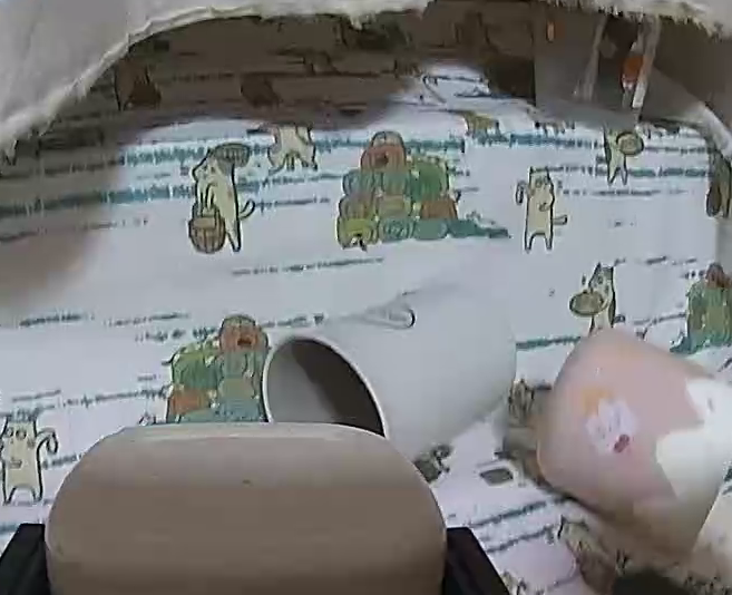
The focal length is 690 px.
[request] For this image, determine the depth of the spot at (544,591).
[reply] 27.1 centimeters.
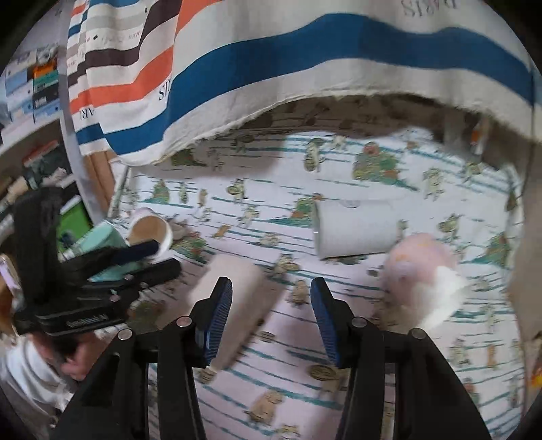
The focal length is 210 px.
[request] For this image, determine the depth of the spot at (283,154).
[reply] 33.0 centimeters.
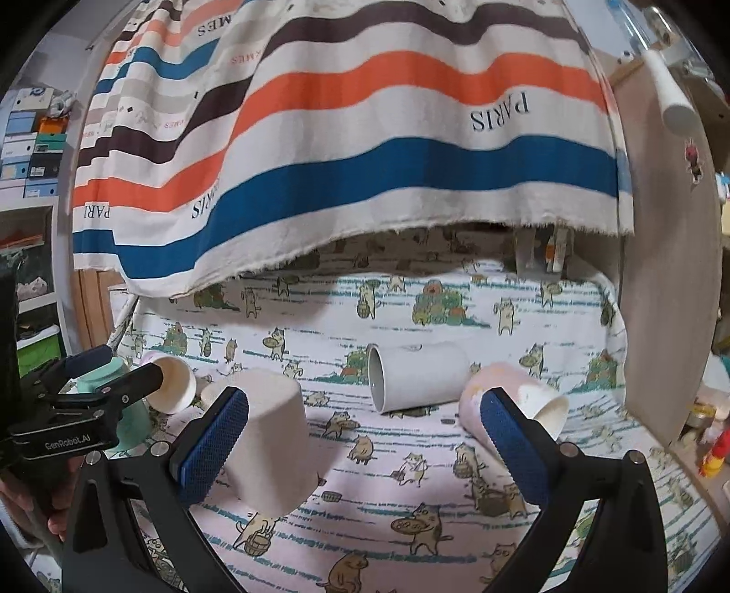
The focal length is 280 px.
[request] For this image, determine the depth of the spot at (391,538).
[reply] 15.1 centimeters.
